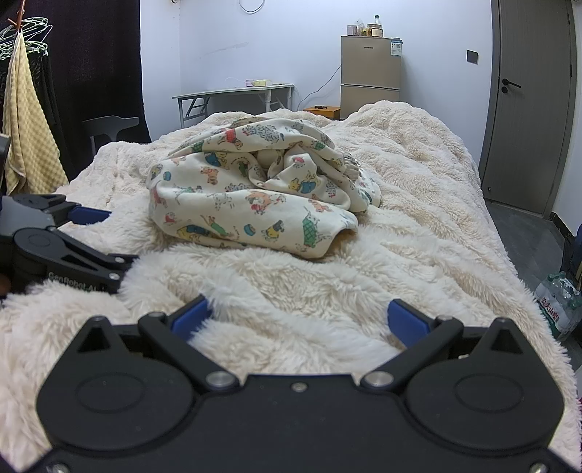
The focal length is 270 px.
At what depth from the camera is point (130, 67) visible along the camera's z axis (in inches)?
59.01

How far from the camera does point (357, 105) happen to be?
149.5 centimetres

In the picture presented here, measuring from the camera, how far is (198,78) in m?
2.10

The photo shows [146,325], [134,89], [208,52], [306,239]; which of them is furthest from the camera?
[208,52]

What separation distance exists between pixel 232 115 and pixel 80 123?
1037mm

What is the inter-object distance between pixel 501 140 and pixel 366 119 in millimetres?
1498

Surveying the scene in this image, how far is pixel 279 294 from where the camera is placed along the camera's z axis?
0.513 ft

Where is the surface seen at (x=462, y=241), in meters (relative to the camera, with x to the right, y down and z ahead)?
(0.190, 0.002, 0.278)

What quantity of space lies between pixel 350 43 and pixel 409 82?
1.674 ft

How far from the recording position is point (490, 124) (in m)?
1.44

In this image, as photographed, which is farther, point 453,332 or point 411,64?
point 411,64

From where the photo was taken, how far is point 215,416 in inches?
1.79

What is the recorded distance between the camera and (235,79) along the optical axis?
2.02 metres

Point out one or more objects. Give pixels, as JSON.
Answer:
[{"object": "yellow towel", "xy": [29, 124]}]

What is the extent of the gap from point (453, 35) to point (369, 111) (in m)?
1.42

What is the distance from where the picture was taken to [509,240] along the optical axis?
54.49 inches

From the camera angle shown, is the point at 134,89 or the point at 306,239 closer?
the point at 306,239

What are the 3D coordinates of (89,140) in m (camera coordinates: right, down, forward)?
(-1.342, -0.627, 1.246)
